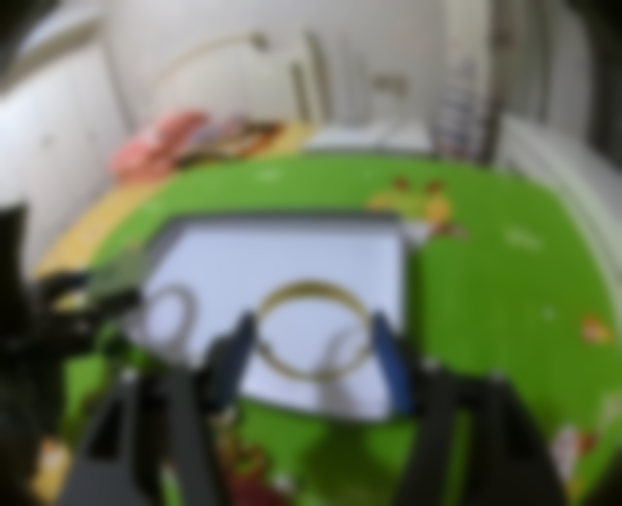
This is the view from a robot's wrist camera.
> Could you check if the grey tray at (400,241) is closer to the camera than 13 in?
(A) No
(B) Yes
B
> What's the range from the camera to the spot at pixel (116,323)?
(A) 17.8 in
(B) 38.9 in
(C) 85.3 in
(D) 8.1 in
D
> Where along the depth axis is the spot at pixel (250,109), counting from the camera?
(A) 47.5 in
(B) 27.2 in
A
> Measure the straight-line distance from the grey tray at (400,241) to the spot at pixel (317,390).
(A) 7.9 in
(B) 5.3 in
B
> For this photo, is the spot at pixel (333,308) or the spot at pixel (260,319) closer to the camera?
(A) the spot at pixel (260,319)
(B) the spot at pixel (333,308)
A
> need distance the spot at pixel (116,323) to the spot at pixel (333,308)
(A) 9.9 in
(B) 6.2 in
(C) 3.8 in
A
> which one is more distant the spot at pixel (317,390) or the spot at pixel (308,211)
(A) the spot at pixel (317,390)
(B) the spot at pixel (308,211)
B
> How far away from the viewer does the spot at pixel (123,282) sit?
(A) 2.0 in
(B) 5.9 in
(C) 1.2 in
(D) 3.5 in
B
